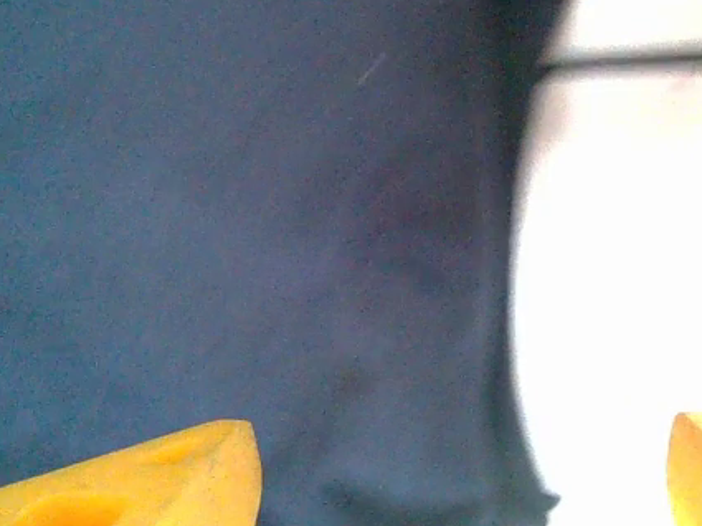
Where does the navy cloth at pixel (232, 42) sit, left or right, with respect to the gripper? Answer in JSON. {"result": "left"}
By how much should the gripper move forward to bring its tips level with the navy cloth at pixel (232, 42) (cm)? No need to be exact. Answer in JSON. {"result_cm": 11}
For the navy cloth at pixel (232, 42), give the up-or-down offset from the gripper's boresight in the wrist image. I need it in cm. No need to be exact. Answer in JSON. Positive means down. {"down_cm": -3}
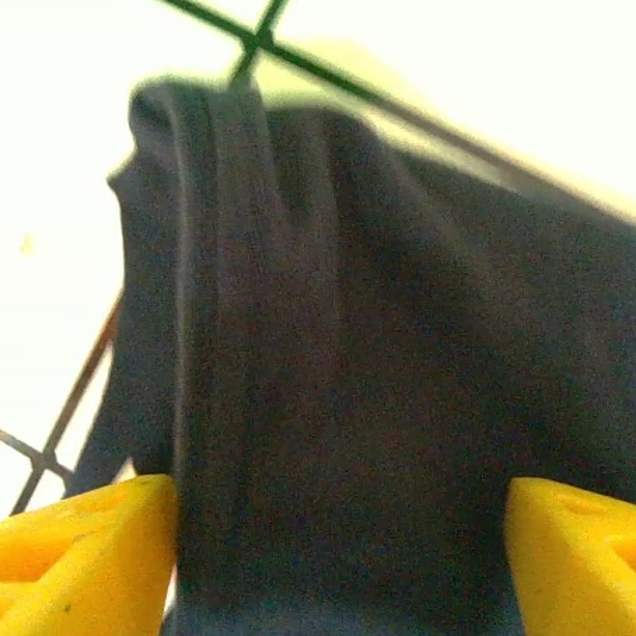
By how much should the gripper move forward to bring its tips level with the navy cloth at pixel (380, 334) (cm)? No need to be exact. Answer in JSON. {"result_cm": 3}
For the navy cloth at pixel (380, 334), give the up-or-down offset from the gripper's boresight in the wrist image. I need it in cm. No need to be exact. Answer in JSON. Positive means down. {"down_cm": -2}
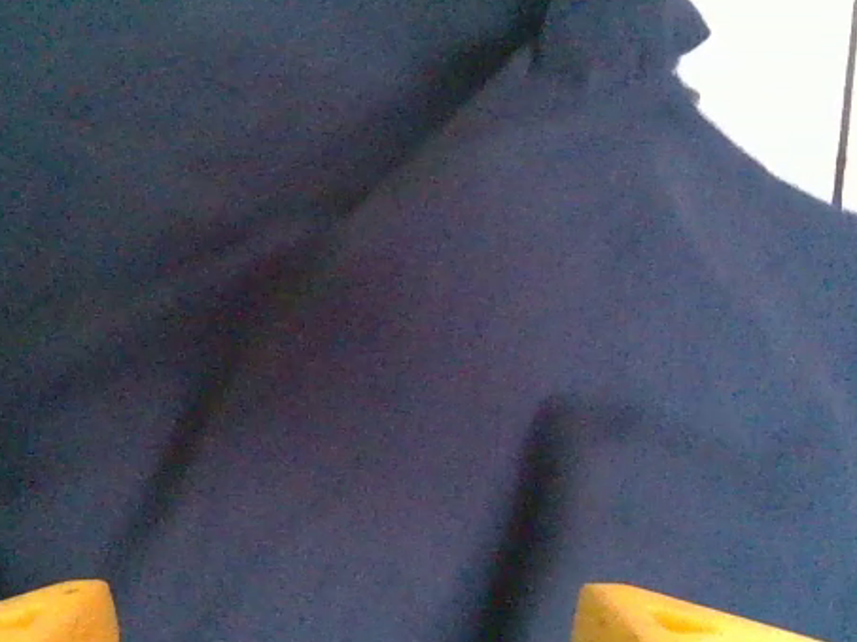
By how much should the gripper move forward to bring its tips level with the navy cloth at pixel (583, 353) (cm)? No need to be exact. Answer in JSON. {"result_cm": 11}
